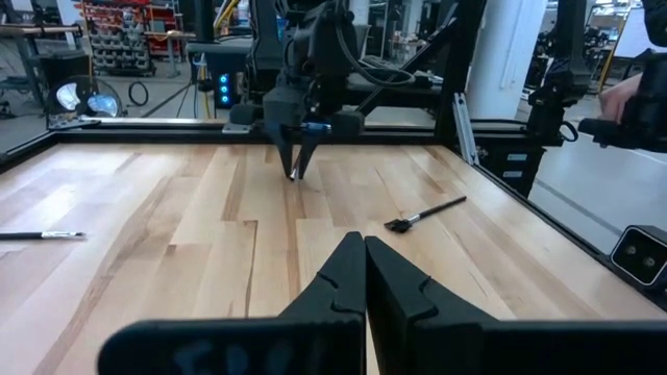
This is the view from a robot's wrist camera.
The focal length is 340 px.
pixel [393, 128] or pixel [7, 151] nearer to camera Pixel [7, 151] is closer.
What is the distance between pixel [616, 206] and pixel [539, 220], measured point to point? Somewhere around 237.3 centimetres.
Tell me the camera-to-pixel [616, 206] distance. 220.5 centimetres, roughly.
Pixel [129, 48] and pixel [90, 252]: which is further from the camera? Pixel [129, 48].
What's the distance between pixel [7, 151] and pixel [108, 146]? About 12.9 centimetres apart.
